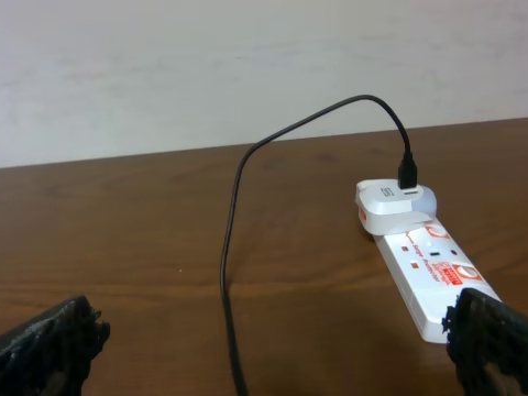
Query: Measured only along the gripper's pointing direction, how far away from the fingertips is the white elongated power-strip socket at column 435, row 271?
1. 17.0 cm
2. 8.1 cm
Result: 1.
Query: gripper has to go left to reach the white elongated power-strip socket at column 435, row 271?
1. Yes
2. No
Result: 2.
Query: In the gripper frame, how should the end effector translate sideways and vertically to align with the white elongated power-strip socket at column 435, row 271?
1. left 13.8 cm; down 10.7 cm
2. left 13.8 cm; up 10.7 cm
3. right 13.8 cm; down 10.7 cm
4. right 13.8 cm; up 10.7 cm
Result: 3.
